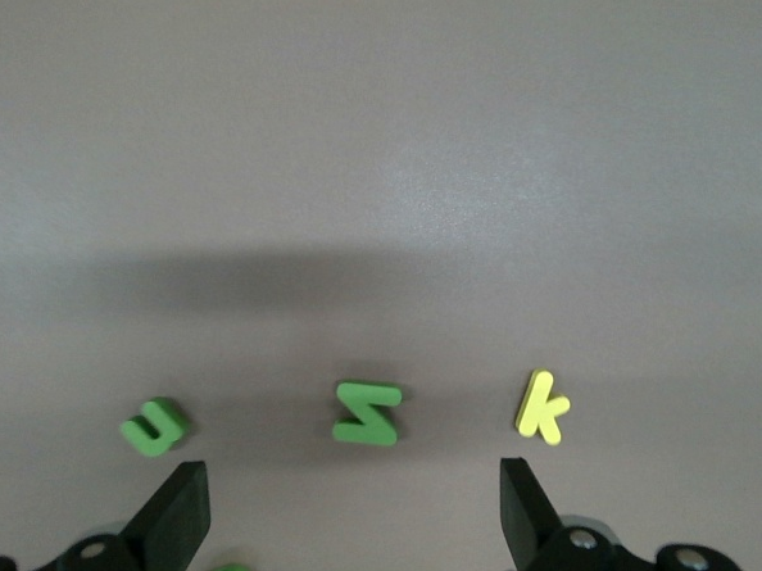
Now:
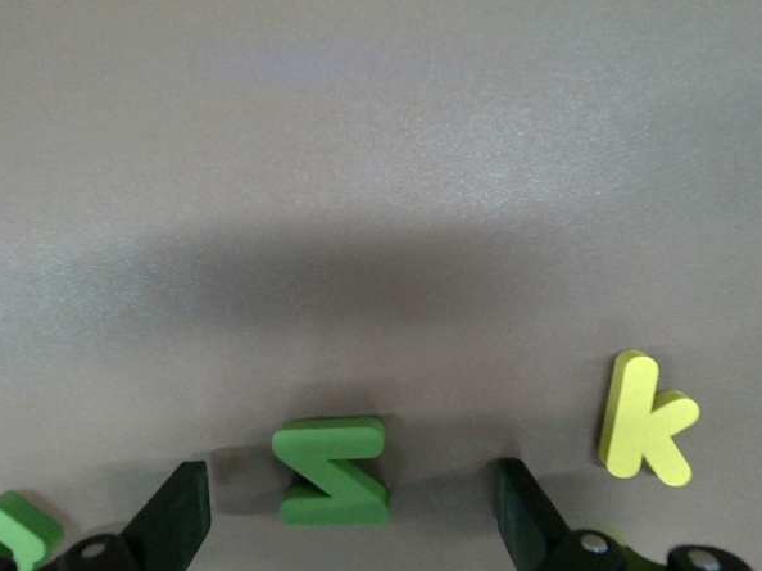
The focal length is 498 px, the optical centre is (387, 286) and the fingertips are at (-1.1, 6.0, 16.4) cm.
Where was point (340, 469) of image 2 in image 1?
[373, 409]
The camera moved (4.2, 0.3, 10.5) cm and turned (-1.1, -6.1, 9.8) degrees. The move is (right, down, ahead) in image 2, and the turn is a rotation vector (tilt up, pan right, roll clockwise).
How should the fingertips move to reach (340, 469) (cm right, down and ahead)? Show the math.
In image 1: (373, 409)
Lens distortion: small
Without the rotation = (373, 409) rotated by (1.1, 6.1, -9.8) degrees = (446, 396)
Parallax in x = 446 - 340 = 106 px
Pixels from centre = 446 - 387 = 59 px
Depth = (focal length × move right - pixels from centre × move ahead) / parallax = (498 × 4.2 - 59 × 10.5) / 106 = (2091.6 - 619.5) / 106 = 1472.1 / 106 = 13.9 cm
Right of the camera = (x - centre x) × depth / focal length = (340 - 387) × 13.9 / 498 = -1.3 cm
Down from the camera = (y - centre y) × depth / focal length = (469 - 286) × 13.9 / 498 = 5.1 cm
From the fingertips = (right, down, depth) - fingertips = (-1.3, 5.1, 13.9) - (-1.1, 6.0, 16.4) = (-0.2, -0.9, -2.5) cm
Between the fingers? maybe
